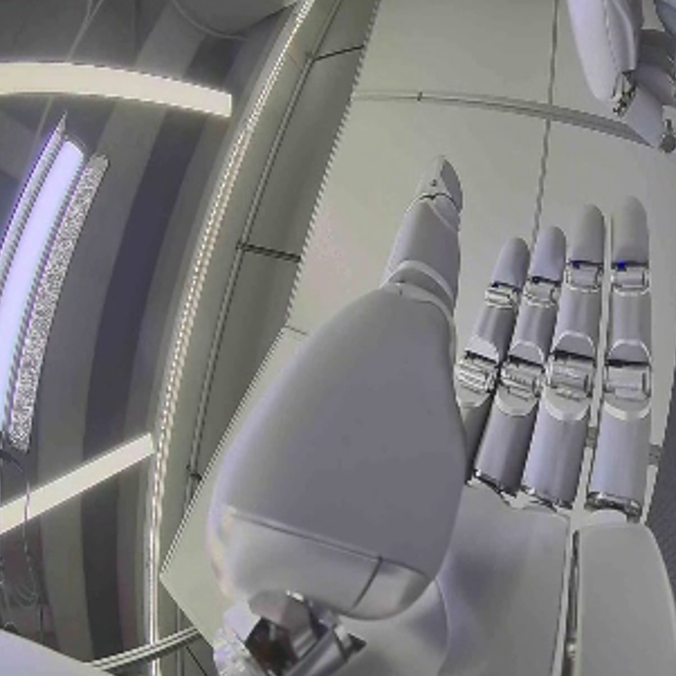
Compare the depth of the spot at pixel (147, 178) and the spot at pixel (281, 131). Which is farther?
spot at pixel (281, 131)
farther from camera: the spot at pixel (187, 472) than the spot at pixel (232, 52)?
yes
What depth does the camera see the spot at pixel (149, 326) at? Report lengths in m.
1.70
